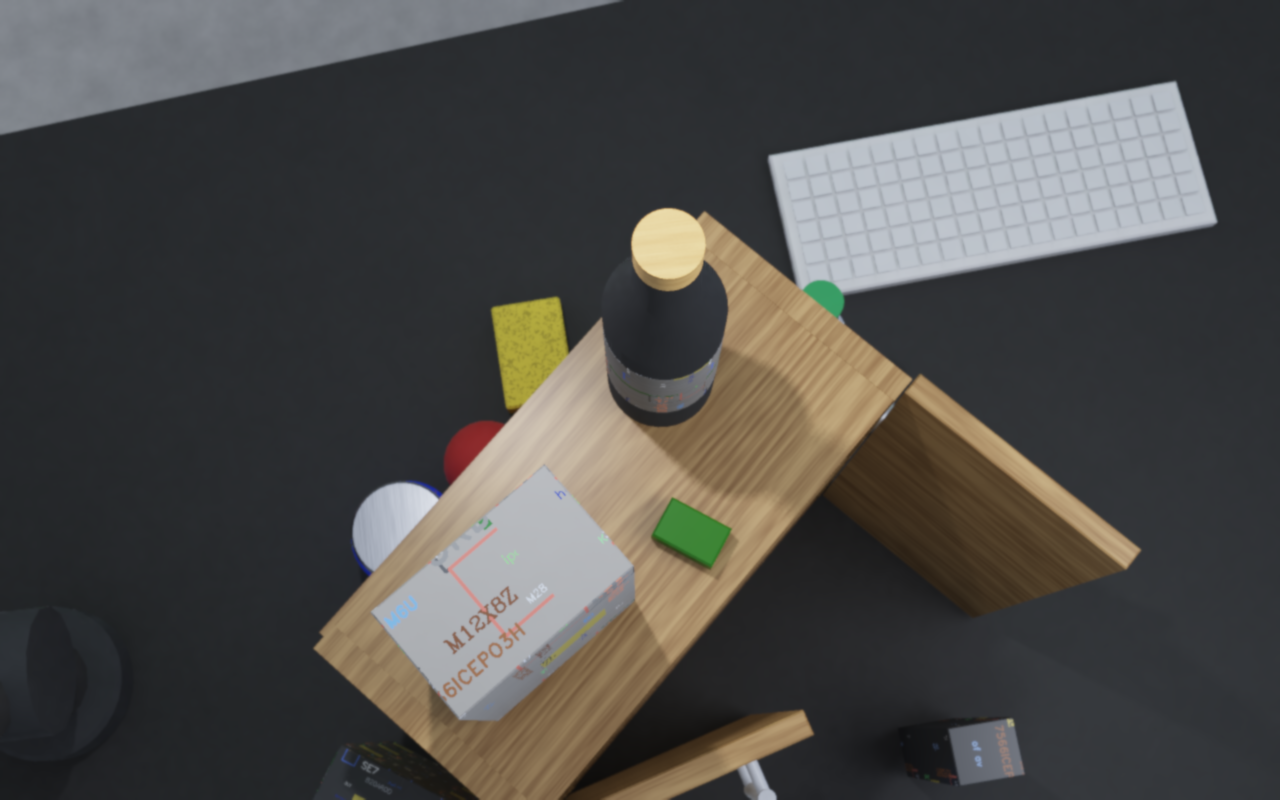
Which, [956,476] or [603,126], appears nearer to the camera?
[956,476]

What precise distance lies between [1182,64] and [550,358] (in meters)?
0.610

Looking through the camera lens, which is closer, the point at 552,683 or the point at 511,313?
the point at 552,683

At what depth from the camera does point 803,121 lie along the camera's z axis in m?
1.267

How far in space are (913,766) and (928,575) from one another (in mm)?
148

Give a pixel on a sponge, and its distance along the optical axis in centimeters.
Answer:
[528, 346], 119.5 centimeters

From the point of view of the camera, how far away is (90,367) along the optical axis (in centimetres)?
121.9

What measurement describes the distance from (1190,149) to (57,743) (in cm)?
103.7

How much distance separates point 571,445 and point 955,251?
1.732 ft

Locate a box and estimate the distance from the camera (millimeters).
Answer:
(962, 750), 965 millimeters

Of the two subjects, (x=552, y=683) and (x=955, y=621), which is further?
(x=955, y=621)

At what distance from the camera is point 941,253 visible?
1.226 meters

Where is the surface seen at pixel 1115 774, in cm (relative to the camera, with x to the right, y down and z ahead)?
(37.3, 29.3, 114.8)

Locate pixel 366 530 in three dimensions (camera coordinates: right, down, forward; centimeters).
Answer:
(-20.2, 9.6, 108.2)

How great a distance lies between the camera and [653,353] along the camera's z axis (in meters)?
0.674

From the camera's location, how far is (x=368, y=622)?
0.795 metres

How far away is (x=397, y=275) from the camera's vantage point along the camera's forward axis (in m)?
1.236

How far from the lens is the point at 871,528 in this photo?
45.91 inches

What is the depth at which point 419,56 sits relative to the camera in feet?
4.198
